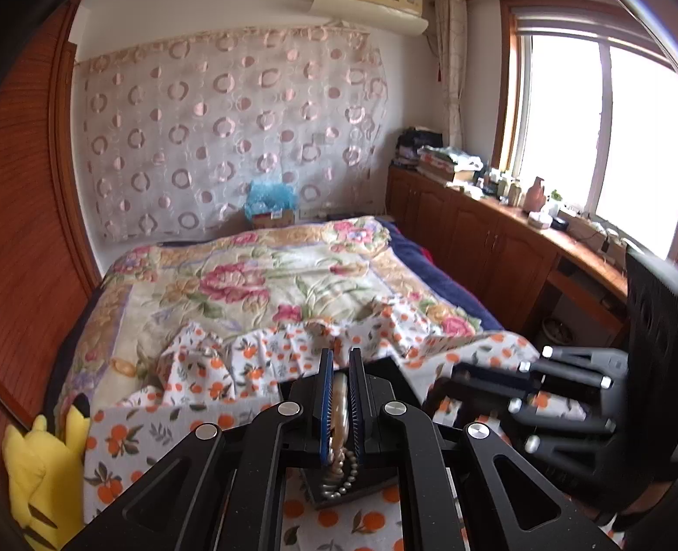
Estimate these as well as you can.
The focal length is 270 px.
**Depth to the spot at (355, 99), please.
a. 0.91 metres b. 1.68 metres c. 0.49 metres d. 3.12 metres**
b

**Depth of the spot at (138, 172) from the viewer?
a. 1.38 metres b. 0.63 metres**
a

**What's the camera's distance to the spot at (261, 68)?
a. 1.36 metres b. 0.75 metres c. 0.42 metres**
a

